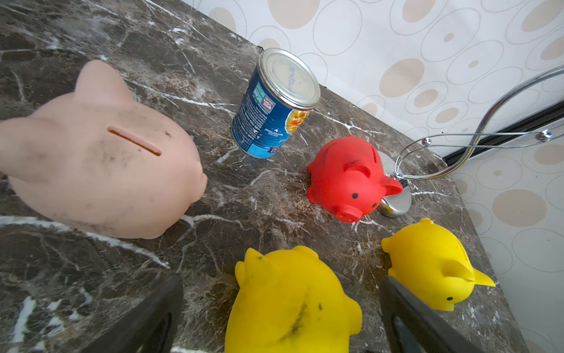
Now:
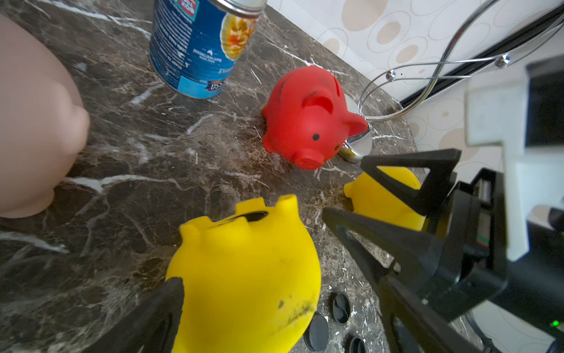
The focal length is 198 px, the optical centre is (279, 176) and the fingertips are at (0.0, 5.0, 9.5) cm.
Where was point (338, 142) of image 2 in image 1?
[375, 201]
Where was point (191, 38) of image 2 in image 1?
[265, 122]
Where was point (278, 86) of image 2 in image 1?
[323, 151]
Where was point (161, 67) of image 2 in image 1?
[239, 137]
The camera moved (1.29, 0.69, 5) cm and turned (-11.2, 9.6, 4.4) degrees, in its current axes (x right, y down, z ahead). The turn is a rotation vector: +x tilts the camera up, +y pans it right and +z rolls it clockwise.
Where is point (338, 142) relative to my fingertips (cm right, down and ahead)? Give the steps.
In image 1: (375, 201)
Lens distortion: small, but non-square pixels can throw off triangulation
Depth ≈ 22.9 cm
Right of the camera ≈ 6.8 cm
Down from the camera ≈ -3.7 cm
Offset = (right, down, depth) − fingertips = (6.8, -3.7, 22.9) − (0.0, 5.0, 9.5) = (6.8, -8.7, 13.4) cm
Between the fingers? no
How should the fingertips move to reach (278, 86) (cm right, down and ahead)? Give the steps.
In image 1: (323, 151)
Lens distortion: small, but non-square pixels can throw off triangulation
Depth ≈ 24.4 cm
Right of the camera ≈ -0.1 cm
Down from the camera ≈ -10.4 cm
Offset = (right, down, depth) − fingertips = (-0.1, -10.4, 24.4) − (0.0, 5.0, 9.5) = (-0.1, -15.4, 14.9) cm
Between the fingers? no
